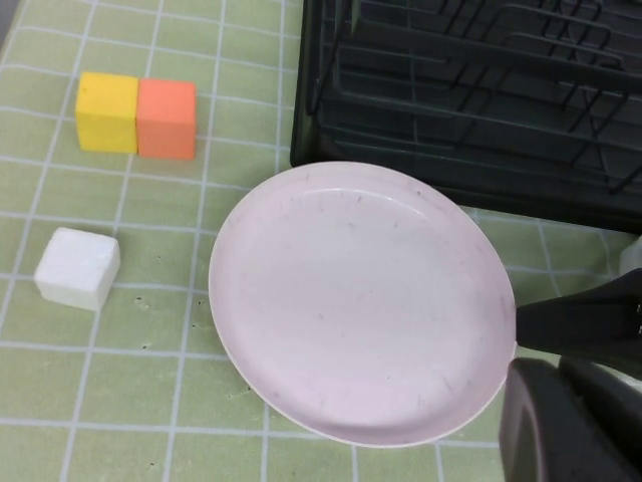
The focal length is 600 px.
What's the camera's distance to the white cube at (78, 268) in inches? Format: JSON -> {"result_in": 13.0}
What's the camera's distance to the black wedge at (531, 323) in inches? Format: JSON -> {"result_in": 14.1}
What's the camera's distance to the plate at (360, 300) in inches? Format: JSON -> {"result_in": 15.2}
